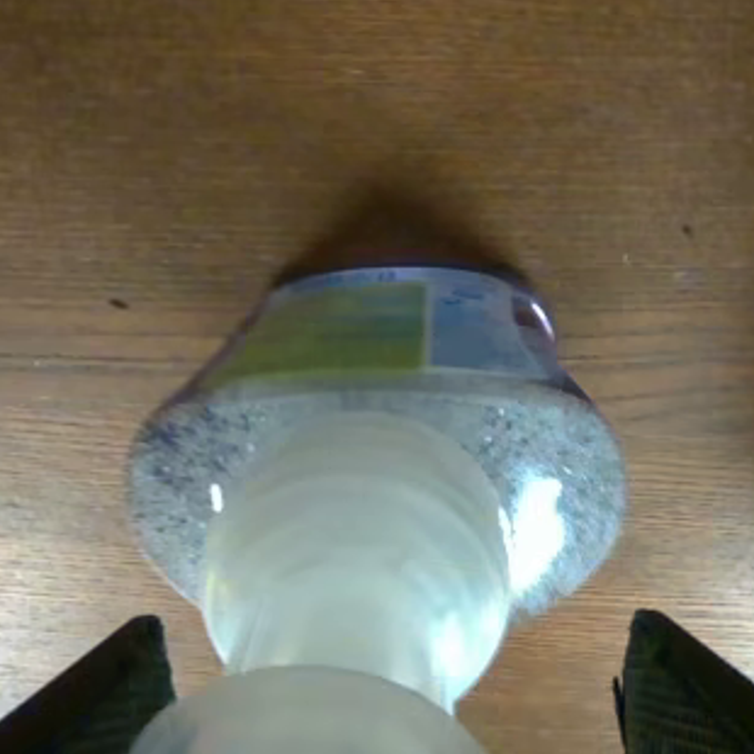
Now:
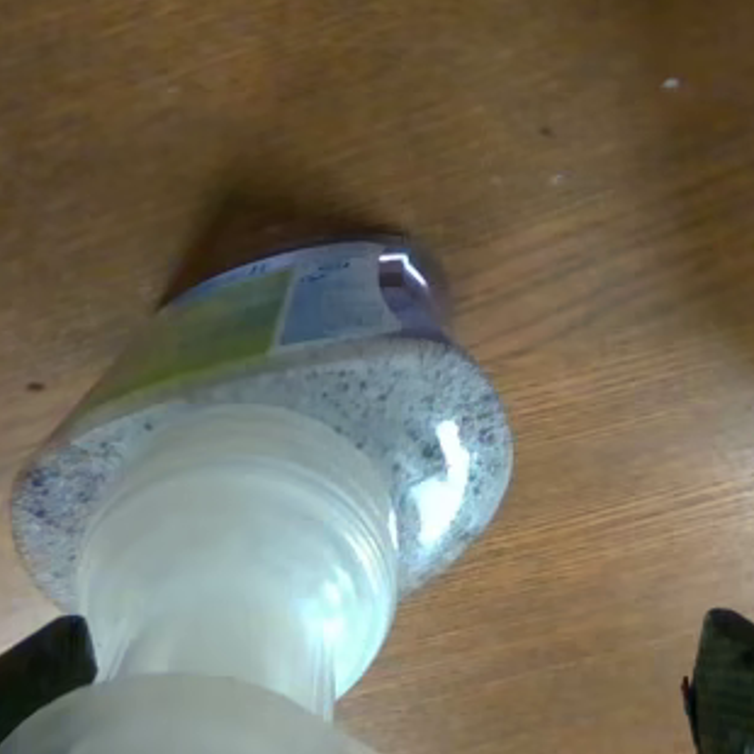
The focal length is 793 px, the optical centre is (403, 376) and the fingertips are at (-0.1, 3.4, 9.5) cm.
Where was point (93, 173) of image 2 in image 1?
[253, 123]
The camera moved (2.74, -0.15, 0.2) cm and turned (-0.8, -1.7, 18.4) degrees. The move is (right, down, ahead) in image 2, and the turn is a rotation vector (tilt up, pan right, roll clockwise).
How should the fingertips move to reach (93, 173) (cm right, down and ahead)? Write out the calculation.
In image 1: (253, 123)
Lens distortion: small
Without the rotation = (253, 123) rotated by (0.8, 1.7, -18.4) degrees = (203, 169)
Shift in x = 203 − 93 = 110 px
Pixels from centre = 203 − 403 = -200 px
Depth = (focal length × move right − pixels from centre × move ahead) / shift = (793 × 2.74 − (-200) × 0.2) / 110 = (2172.82 − (-40)) / 110 = 2212.82 / 110 = 20.1 cm
Right of the camera = (x − centre x) × depth / focal length = (93 − 403) × 20.1 / 793 = -7.9 cm
Down from the camera = (y − centre y) × depth / focal length = (173 − 376) × 20.1 / 793 = -5.1 cm
From the fingertips = (right, down, depth) − fingertips = (-7.9, -5.1, 20.1) − (-0.1, 3.4, 9.5) = (-7.8, -8.5, 10.6) cm
Would closing now pinch that exact spot? no
